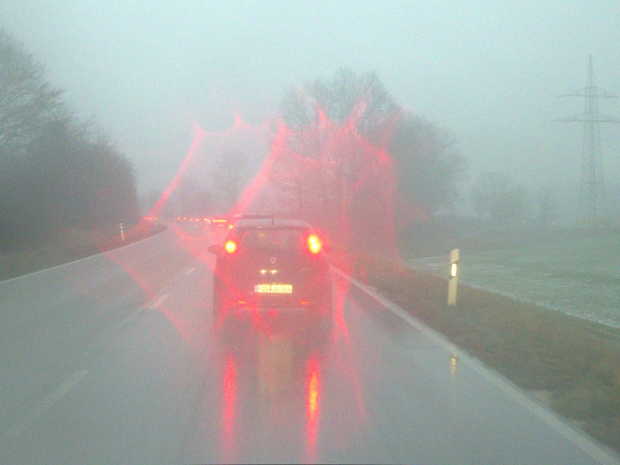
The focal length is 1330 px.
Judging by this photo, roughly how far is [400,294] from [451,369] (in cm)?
143

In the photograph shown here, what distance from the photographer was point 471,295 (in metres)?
20.8

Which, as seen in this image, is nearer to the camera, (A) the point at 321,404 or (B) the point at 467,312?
(A) the point at 321,404

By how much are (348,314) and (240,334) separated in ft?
4.77

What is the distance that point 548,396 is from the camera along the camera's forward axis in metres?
11.6

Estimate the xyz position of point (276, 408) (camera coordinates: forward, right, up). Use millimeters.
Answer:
(17421, -439, -2292)

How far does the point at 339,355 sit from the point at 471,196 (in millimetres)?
4480

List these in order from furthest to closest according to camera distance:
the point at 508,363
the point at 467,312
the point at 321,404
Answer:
the point at 467,312
the point at 321,404
the point at 508,363

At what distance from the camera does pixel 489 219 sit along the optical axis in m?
20.8

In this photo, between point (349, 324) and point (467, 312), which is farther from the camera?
point (467, 312)

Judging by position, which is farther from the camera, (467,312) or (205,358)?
(467,312)

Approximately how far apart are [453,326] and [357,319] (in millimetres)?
1380

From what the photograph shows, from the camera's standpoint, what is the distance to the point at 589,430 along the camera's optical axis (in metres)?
9.77

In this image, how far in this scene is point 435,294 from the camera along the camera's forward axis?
20899 millimetres

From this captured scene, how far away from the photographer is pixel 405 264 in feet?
68.5

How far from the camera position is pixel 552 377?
12531 mm

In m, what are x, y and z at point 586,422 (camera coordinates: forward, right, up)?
(9.97, 2.06, -1.41)

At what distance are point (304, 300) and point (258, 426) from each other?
1738 mm

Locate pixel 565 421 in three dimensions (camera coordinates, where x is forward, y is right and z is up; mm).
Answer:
(10099, 1935, -1425)

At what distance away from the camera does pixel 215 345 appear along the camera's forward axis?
17.4m

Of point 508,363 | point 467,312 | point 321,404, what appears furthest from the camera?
point 467,312

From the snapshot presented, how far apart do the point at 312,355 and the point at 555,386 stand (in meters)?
5.99

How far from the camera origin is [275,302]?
17450 millimetres
